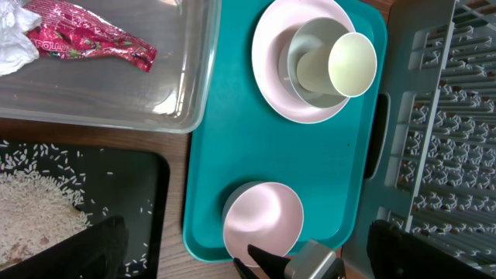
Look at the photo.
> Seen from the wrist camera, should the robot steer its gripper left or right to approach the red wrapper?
left
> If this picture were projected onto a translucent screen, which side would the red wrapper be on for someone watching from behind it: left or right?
right
